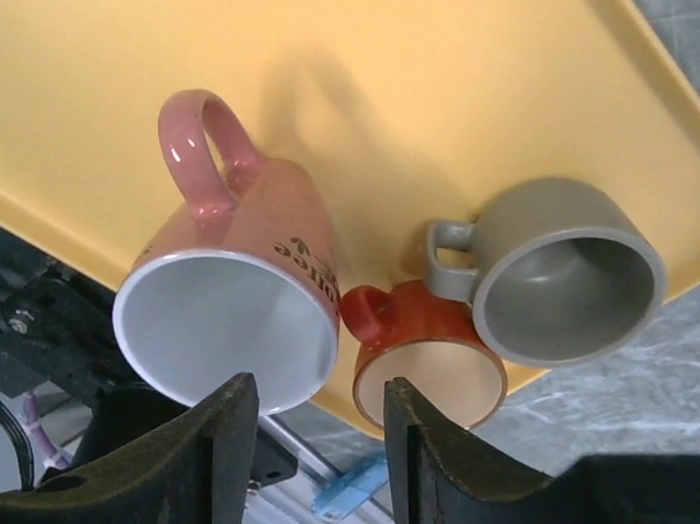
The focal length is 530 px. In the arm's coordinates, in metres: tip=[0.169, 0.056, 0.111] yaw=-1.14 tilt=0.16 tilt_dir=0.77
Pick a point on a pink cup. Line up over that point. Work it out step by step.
Pink cup: at (238, 302)
Where the gripper would land: (333, 338)
Offset right in the picture ≈ -0.036 m
Offset up in the picture ≈ -0.012 m (measured in the arm's xy plane; from this camera angle, the point appears above the landing spot)
Picture right, in the arm's axes = (cos(yaw), sin(yaw)) = (cos(-1.14), sin(-1.14)) = (0.418, -0.909)
Picture up, in the arm's axes = (-sin(yaw), cos(yaw)) = (0.909, 0.418)
Move = offset right * picture right + offset up * picture up = -0.036 * (0.418, -0.909) + (-0.012) * (0.909, 0.418) = (-0.026, 0.028) m
Goal = tip + move = (0.169, 0.056) + (-0.026, 0.028) = (0.143, 0.084) m
Length of the move = sqrt((-0.026)^2 + 0.028^2) = 0.038 m
Lined up to begin with (within 0.02 m)? 0.038 >= 0.02, so no
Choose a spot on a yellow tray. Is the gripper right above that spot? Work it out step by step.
Yellow tray: at (465, 80)
Where the gripper would land: (333, 338)
Offset right in the picture ≈ 0.042 m
Offset up in the picture ≈ 0.049 m
Picture right, in the arm's axes = (cos(yaw), sin(yaw)) = (cos(-1.14), sin(-1.14)) = (0.418, -0.909)
Picture up, in the arm's axes = (-sin(yaw), cos(yaw)) = (0.909, 0.418)
Move = offset right * picture right + offset up * picture up = 0.042 * (0.418, -0.909) + 0.049 * (0.909, 0.418) = (0.062, -0.018) m
Goal = tip + move = (0.169, 0.056) + (0.062, -0.018) = (0.231, 0.038) m
Length of the move = sqrt(0.062^2 + (-0.018)^2) = 0.065 m
Lined up (within 0.02 m)? 0.065 >= 0.02, so no
